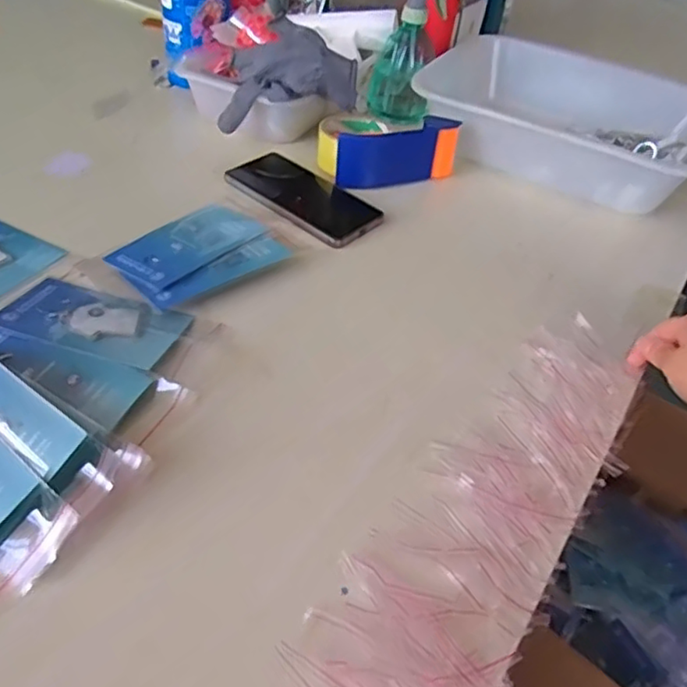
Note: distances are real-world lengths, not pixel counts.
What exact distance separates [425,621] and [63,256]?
43.1 centimetres

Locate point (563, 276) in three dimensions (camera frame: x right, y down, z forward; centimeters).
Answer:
(20.5, -6.3, 58.3)

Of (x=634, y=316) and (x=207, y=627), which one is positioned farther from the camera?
(x=634, y=316)

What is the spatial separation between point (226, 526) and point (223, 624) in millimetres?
55

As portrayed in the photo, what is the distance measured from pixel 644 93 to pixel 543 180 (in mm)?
206

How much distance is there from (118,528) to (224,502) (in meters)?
0.06

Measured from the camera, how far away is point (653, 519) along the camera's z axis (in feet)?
3.38

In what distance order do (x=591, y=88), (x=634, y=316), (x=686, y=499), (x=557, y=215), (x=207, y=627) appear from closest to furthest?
(x=207, y=627)
(x=634, y=316)
(x=557, y=215)
(x=591, y=88)
(x=686, y=499)

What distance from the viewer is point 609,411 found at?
46.7cm

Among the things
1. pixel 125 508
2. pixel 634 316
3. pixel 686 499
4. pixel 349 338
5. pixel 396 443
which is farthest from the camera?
pixel 686 499

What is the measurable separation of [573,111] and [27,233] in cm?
69.7

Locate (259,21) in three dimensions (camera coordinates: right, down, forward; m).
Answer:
(-0.100, -0.382, 0.717)

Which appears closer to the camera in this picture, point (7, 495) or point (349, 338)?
point (7, 495)

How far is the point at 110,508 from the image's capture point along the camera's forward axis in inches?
14.23

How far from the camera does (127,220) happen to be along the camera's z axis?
600 millimetres

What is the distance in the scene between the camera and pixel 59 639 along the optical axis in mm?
310

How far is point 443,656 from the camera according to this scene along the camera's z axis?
324 millimetres

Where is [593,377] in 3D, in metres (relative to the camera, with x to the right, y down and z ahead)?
(0.195, 0.027, 0.491)

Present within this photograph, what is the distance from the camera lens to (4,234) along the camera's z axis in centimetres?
55.1

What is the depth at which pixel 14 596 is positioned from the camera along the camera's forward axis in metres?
0.32

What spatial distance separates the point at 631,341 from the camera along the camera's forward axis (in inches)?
20.58

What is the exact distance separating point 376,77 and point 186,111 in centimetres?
25.0
